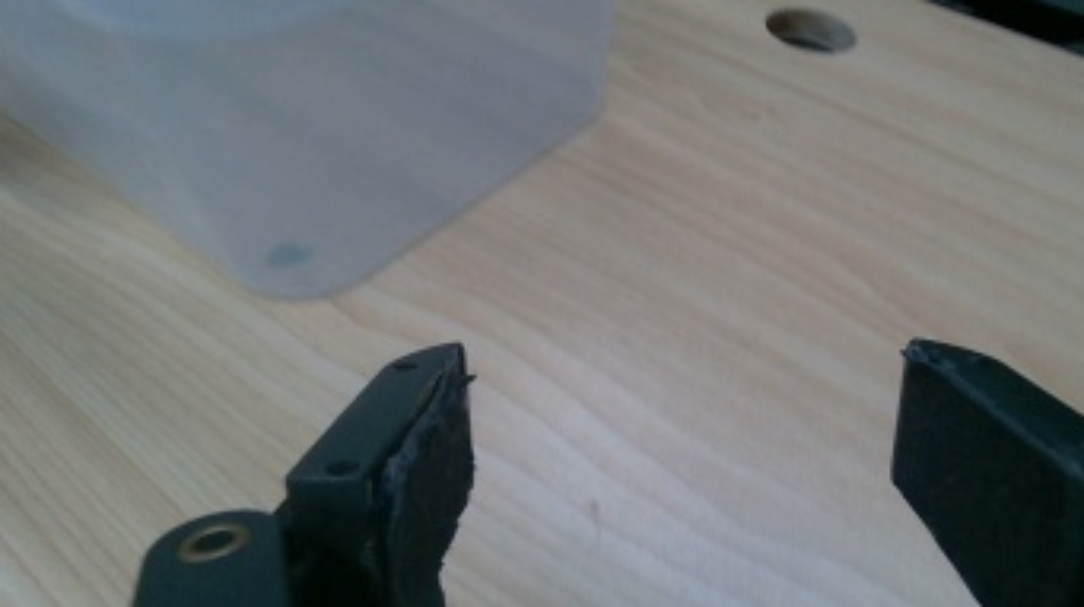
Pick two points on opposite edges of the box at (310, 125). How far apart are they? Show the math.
Actual size: about 20.6 cm
Edges: (27, 125), (583, 125)
Size in pixels = 583 - 27 = 556 px
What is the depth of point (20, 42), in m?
0.204
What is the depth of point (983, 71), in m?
0.357
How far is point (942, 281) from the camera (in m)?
0.254
